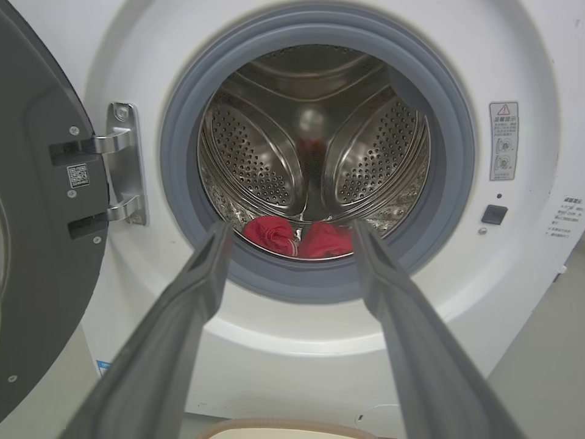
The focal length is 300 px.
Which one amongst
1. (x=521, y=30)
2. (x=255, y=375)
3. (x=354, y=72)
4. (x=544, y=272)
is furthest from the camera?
(x=354, y=72)

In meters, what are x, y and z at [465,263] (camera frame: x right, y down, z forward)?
(0.213, 0.055, 0.366)

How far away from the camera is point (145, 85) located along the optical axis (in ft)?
0.968

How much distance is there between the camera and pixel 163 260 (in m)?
0.397

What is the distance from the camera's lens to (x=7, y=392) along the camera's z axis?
0.287 m

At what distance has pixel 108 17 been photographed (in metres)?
0.251

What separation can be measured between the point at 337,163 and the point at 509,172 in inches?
16.98

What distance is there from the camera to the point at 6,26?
198 millimetres

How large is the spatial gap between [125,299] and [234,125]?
437 mm

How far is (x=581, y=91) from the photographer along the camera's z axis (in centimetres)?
24.8

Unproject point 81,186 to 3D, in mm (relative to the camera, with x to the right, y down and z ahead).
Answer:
(-196, -31, 279)

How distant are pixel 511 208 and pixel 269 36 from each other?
31.2 centimetres

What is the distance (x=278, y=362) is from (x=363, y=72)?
0.561m

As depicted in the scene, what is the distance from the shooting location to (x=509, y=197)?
0.321 m

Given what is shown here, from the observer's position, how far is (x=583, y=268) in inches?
45.02

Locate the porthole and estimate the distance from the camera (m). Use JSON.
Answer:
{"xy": [312, 286], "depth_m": 0.407}

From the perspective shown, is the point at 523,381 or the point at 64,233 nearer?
the point at 64,233

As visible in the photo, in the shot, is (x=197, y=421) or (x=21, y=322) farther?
(x=197, y=421)
